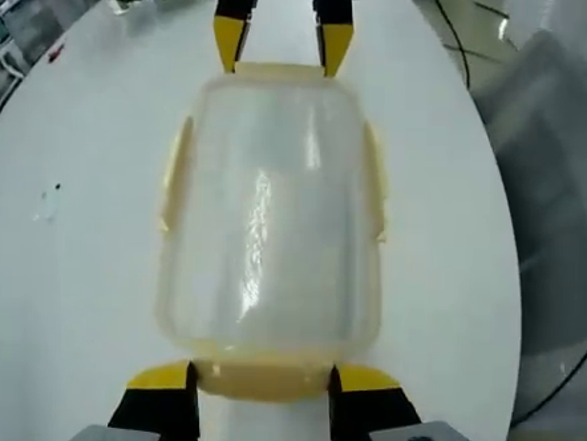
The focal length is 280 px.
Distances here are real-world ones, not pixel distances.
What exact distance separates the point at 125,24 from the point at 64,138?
0.428 meters

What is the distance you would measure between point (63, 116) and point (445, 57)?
0.702m

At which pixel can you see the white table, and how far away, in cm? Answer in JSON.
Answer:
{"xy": [31, 283], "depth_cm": 25.0}

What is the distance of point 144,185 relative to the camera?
0.963 feet

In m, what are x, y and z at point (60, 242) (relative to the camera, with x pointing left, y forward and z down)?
(0.299, 0.272, 0.025)

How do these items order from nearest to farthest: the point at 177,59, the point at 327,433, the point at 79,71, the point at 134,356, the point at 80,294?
1. the point at 327,433
2. the point at 134,356
3. the point at 80,294
4. the point at 177,59
5. the point at 79,71

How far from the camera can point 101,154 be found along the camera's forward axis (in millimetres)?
322

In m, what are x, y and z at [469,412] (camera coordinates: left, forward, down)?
(-0.173, 0.179, 0.174)

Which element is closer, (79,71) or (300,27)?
(300,27)

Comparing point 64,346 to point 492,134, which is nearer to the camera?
point 64,346

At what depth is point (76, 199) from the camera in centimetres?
29.6

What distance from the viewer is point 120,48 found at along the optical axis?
17.95 inches

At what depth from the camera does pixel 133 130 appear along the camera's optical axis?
0.333 meters

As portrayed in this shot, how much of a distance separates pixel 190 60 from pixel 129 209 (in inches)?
10.81

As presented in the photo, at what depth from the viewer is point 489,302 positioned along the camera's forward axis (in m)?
0.220

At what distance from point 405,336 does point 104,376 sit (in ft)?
0.973

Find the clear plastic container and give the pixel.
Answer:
[268, 218]

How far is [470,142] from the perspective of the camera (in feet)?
0.961

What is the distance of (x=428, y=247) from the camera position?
24.6 centimetres

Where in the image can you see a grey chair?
(575, 177)
